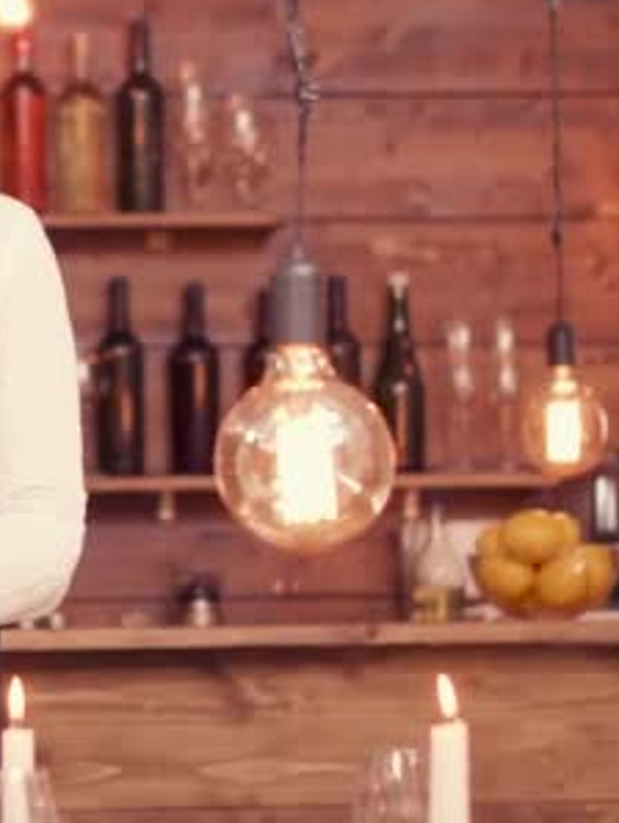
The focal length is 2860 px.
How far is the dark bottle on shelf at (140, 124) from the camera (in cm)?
553.9
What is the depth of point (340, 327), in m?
5.531
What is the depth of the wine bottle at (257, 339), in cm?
566.8
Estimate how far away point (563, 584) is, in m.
4.188
